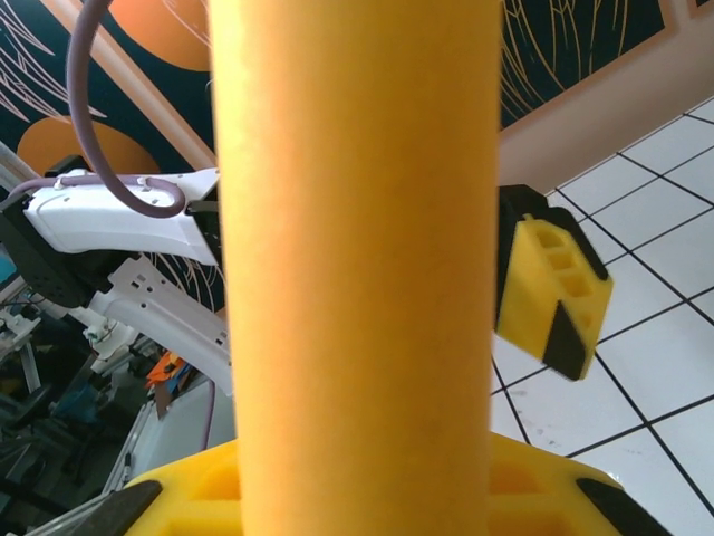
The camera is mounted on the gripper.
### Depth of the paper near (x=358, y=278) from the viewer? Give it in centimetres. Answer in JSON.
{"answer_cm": 4.4}

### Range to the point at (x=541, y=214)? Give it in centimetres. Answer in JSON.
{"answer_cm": 18.1}

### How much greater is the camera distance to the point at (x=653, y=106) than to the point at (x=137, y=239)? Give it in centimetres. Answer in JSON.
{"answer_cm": 32.4}

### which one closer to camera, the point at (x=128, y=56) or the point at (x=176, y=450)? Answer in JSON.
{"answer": "point at (x=128, y=56)"}

